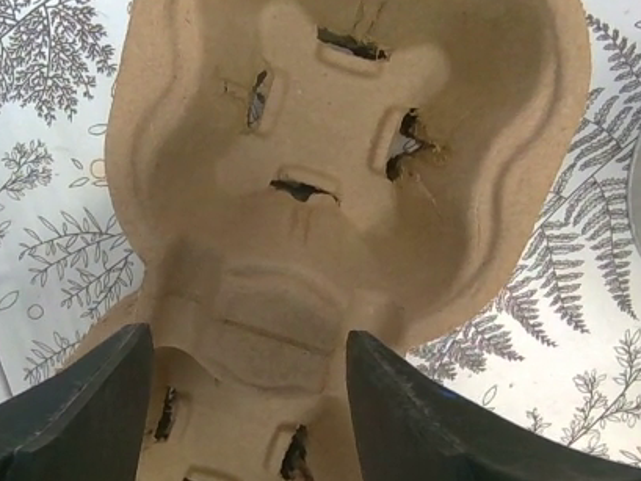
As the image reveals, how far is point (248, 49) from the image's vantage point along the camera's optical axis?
0.174m

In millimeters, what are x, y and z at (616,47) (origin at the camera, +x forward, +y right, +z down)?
(218, 98, -64)

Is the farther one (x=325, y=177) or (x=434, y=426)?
(x=325, y=177)

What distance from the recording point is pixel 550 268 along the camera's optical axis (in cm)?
23.4

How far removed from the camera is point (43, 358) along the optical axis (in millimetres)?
230

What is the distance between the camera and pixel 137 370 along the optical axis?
0.408 ft

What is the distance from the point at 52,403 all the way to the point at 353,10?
125mm

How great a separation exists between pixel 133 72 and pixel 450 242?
87 millimetres

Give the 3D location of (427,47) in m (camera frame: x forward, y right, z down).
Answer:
(0.171, 0.028, -0.052)

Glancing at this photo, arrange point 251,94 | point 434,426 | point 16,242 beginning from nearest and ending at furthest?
point 434,426, point 251,94, point 16,242

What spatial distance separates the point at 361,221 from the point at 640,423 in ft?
0.494

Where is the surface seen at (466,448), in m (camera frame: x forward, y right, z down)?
(0.078, 0.018, 0.026)

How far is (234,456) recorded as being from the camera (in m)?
0.209

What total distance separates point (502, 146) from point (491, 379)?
122mm

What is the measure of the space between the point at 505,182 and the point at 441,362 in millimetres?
109

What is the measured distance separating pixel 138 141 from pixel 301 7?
0.210 feet

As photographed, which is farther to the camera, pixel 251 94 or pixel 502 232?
pixel 251 94

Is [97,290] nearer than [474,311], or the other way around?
[474,311]

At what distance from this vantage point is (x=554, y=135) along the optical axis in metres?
0.146

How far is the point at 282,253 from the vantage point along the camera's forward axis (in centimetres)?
15.9

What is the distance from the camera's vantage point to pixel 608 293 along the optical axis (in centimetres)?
23.7

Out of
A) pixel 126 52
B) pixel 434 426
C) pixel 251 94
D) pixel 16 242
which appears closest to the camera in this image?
pixel 434 426

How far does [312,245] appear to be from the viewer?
165 mm
